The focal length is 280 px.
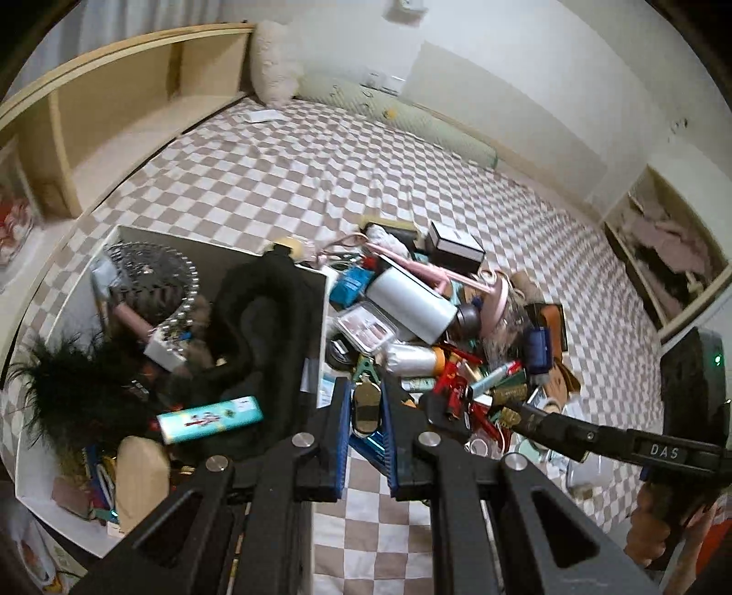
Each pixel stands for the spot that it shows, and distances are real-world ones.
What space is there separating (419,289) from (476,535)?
349 millimetres

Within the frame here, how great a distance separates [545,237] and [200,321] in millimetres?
1021

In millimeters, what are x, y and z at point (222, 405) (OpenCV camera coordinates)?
(-103, 67, 180)

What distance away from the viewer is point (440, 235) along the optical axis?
18.94 inches

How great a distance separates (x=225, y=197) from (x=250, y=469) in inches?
20.41

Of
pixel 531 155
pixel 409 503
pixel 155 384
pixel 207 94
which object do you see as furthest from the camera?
pixel 531 155

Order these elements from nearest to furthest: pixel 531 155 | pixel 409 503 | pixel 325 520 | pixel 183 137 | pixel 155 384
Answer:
1. pixel 155 384
2. pixel 325 520
3. pixel 409 503
4. pixel 183 137
5. pixel 531 155

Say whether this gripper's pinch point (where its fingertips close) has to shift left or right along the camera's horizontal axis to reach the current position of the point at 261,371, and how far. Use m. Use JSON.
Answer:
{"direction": "left", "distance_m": 0.085}

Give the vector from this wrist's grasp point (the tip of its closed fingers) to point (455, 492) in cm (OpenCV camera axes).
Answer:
(2.2, 0.6, -7.7)

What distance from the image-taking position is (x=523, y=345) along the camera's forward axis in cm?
41.1

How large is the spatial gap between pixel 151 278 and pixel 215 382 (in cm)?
16.4

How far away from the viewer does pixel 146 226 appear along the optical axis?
1.147 feet

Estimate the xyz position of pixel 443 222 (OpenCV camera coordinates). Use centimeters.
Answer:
(19.3, -22.0, 63.5)

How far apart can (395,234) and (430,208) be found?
0.230m

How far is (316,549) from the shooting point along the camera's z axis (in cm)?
22.0

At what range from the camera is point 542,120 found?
33.74 inches

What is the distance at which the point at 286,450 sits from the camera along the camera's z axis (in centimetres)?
7.1

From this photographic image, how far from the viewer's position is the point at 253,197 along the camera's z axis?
18.88 inches

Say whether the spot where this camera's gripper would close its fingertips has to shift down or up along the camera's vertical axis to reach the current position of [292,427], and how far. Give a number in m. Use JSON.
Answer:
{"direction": "down", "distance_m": 0.055}

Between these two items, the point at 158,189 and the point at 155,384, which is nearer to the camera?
the point at 155,384

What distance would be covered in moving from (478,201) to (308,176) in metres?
0.529

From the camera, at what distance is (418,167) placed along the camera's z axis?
2.537 feet

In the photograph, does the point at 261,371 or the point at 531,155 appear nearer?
the point at 261,371

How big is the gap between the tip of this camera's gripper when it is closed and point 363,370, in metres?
0.199

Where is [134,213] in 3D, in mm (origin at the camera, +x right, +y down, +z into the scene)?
(-400, -177, 349)

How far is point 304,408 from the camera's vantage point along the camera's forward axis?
220mm

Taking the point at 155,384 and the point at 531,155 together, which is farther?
the point at 531,155
